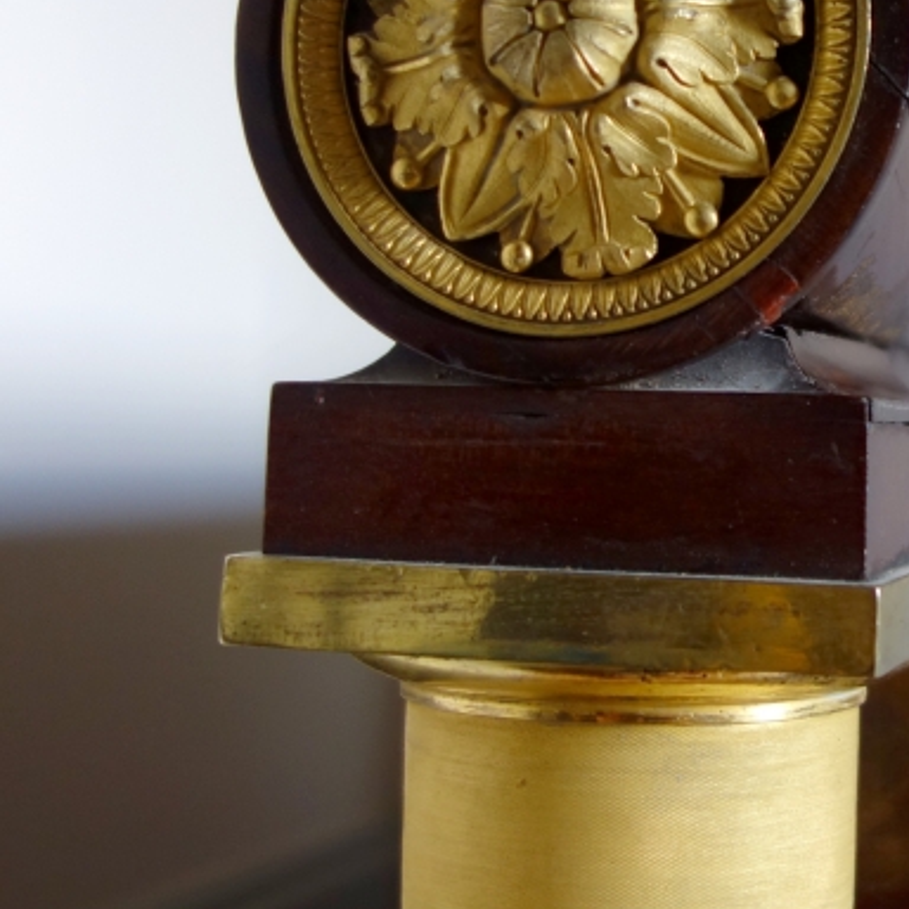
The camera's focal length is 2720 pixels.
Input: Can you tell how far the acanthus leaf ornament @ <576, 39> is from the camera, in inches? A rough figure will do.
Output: 16 inches
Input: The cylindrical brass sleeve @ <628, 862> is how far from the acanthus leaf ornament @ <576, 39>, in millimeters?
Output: 127 millimeters
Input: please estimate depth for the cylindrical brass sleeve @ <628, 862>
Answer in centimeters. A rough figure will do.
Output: 42 centimeters
